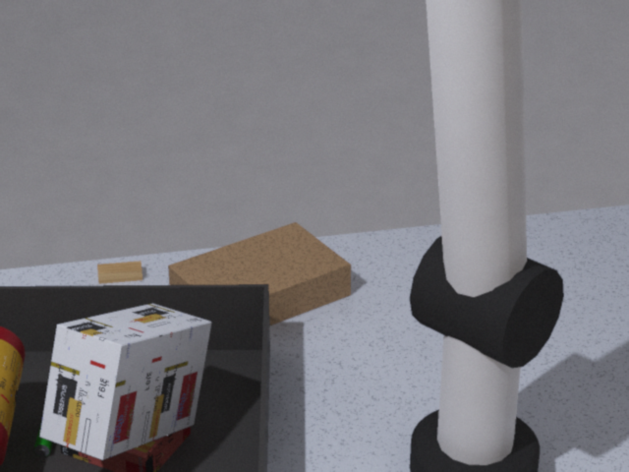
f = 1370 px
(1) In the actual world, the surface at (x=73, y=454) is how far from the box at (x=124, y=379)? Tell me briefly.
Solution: Approximately 0.16 m.
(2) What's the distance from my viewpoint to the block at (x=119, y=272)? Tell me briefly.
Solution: 1.41 m.
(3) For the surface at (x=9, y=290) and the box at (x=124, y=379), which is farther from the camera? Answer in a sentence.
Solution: It's the surface at (x=9, y=290).
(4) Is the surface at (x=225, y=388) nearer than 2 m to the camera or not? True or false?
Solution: true
